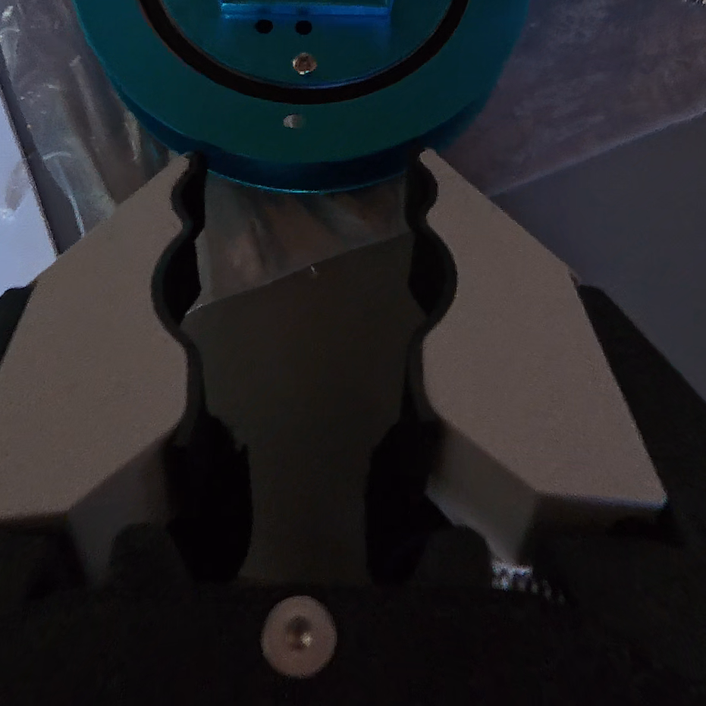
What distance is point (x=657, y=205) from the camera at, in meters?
approx. 0.164 meters

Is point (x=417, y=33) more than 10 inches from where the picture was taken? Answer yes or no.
no

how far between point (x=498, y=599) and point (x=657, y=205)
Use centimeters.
approx. 13.9 centimeters

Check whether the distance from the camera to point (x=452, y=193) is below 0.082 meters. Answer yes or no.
no

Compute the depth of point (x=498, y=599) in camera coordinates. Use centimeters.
approx. 6.0 centimeters

